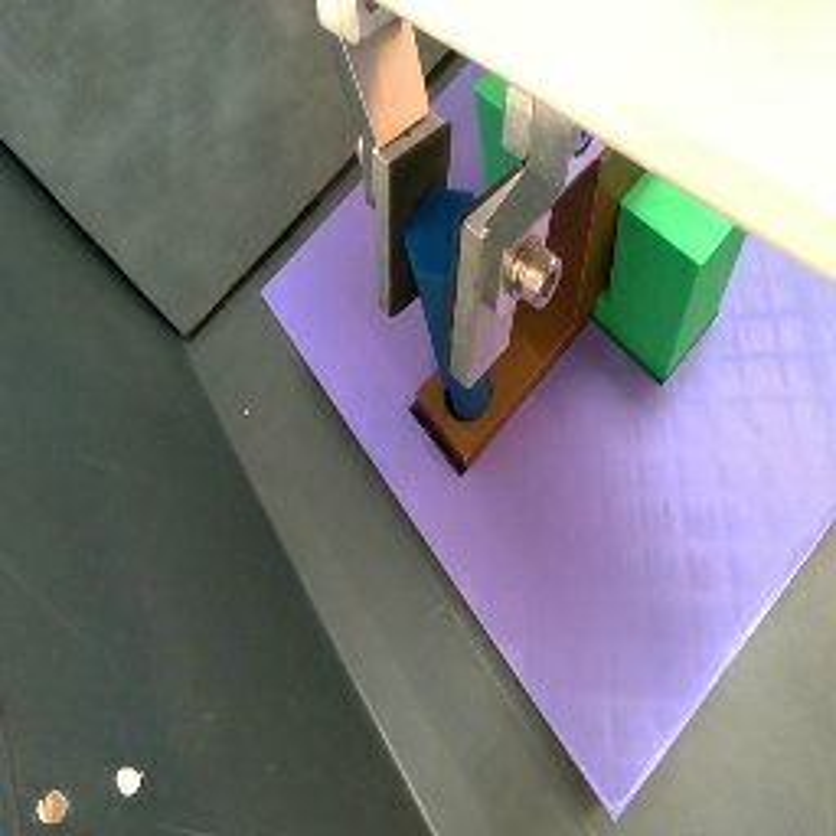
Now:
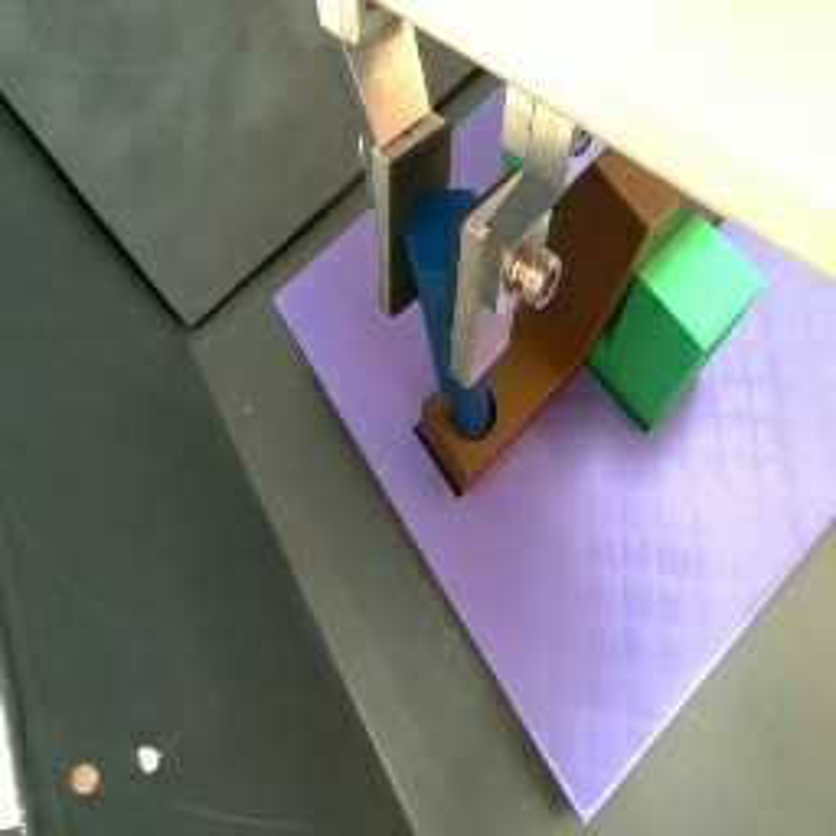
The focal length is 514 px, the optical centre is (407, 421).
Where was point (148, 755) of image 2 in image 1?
[128, 777]
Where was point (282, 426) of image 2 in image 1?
[281, 425]
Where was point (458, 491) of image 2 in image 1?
[460, 467]
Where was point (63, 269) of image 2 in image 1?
[48, 285]
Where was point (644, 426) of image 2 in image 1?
[659, 378]
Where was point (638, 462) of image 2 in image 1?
[654, 417]
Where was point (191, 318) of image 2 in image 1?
[186, 326]
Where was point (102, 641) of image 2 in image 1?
[79, 658]
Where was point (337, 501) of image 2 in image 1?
[340, 496]
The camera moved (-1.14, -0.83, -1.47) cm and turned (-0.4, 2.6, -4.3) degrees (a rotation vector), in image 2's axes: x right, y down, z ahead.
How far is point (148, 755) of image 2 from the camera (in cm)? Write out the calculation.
Match in image 1: (128, 777)
Lens distortion: small, but non-square pixels can throw off triangulation
Depth ≈ 15.1 cm
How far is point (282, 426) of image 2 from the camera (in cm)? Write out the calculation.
Match in image 1: (281, 425)
Lens distortion: small
Without the rotation = (281, 425) rotated by (0.4, -2.6, 4.3) degrees = (256, 411)
Disparity in x = 256 - 282 = -26 px
Pixels from centre = 256 - 407 = -151 px
Depth = (focal length × move right - pixels from centre × move ahead) / disparity = (514 × (-1.14) - (-151) × (-1.47)) / (-26) = (-585.96 - 221.97) / (-26) = -807.93 / (-26) = 31.1 cm
